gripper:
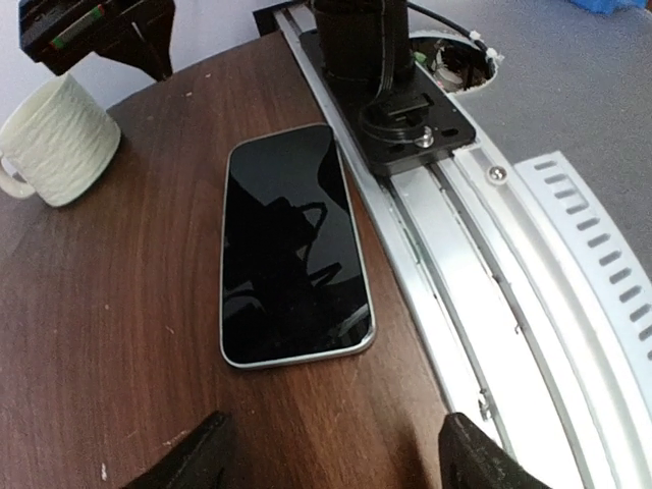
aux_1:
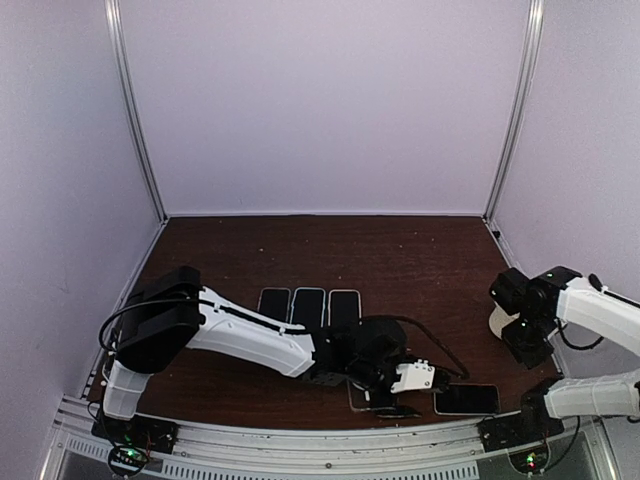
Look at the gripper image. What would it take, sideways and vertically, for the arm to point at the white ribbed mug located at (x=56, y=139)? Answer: Shift it 0.216 meters left and 0.088 meters up.
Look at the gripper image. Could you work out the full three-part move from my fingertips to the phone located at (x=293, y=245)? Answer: Estimate: 0.023 meters left, 0.020 meters up and 0.096 meters forward.
